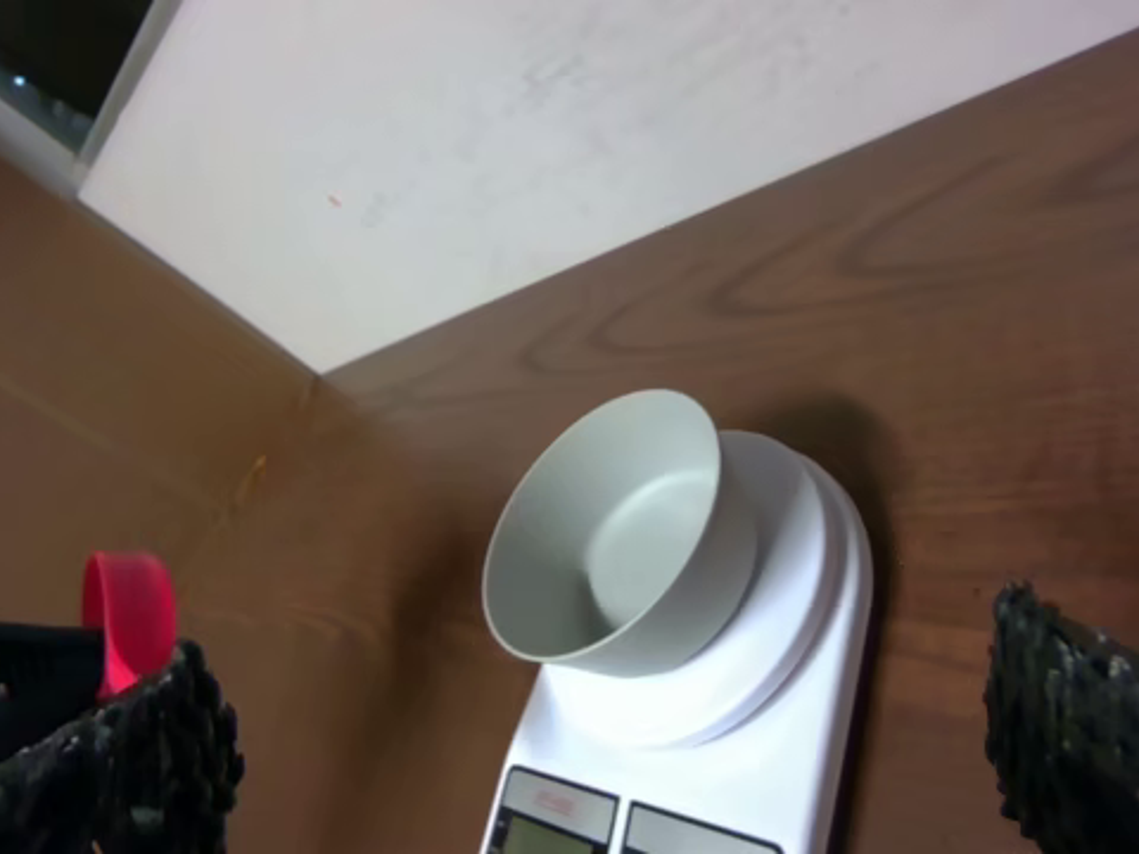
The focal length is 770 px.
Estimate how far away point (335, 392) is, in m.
0.948
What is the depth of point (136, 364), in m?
0.925
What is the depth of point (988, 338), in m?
0.331
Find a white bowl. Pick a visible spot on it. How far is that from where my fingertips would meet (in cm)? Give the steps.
Where the fingertips would meet: at (579, 705), depth ≈ 9.5 cm
White bowl: at (622, 549), depth ≈ 34.5 cm
Forward = object depth - fingertip depth = 34.5 - 9.5 = 25.0 cm
Right of the fingertips ≈ 1.9 cm
Down from the fingertips ≈ 2.2 cm
Straight-line distance = √(forward² + right² + down²) = √(25.0² + 1.9² + 2.2²) = 25.2 cm
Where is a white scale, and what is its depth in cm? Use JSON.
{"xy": [670, 762], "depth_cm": 28.5}
